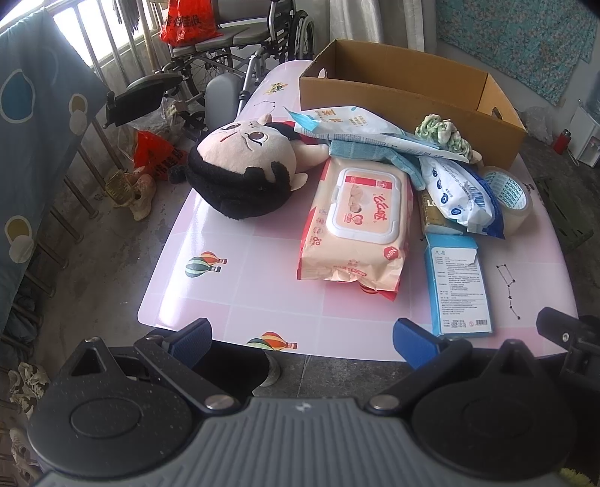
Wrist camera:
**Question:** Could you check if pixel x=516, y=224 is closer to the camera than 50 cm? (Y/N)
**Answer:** Y

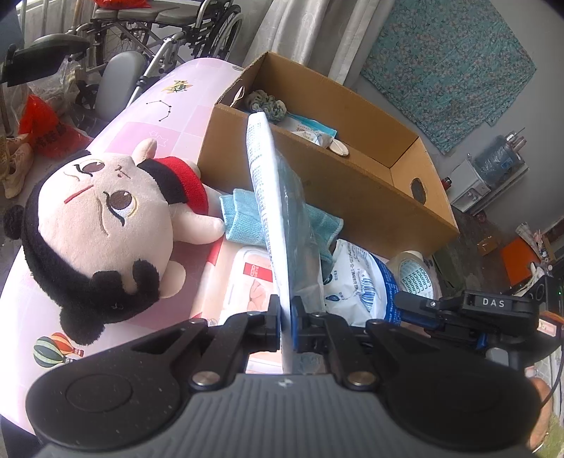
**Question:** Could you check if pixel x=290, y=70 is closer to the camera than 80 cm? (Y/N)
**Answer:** Y

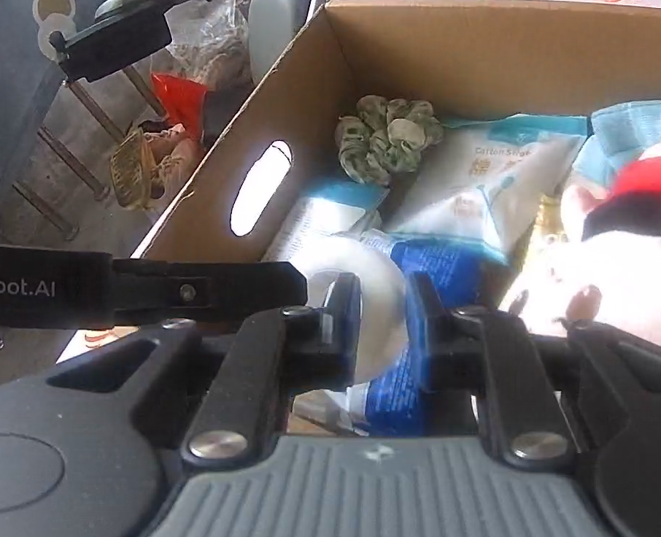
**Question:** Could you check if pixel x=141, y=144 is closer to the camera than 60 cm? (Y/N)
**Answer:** N

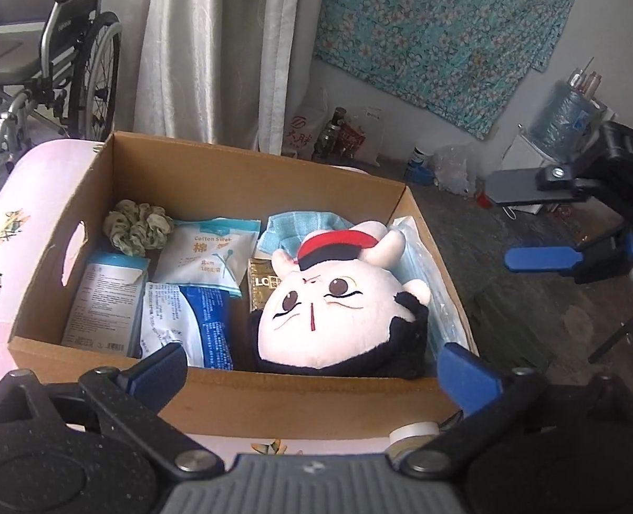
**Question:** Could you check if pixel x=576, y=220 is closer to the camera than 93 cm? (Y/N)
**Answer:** N

